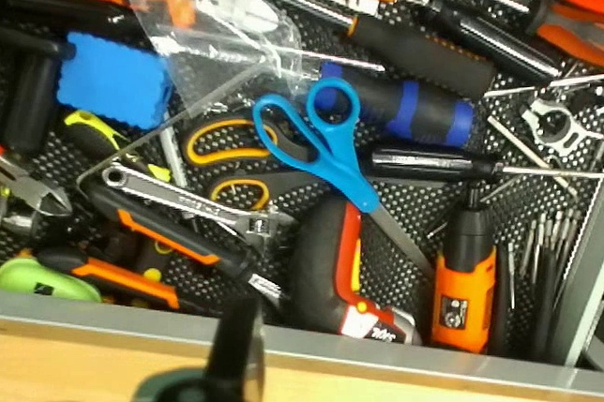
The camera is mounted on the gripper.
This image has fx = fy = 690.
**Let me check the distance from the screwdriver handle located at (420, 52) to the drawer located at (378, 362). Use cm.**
23.5 cm or so.

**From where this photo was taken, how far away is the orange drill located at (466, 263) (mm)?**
566 mm, roughly.

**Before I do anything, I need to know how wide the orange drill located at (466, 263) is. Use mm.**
About 49 mm.

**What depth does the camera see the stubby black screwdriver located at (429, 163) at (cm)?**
54.6 cm from the camera.

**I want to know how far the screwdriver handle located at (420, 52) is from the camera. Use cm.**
Estimated at 51.1 cm.

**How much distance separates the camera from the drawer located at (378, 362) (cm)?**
Approximately 53.2 cm.

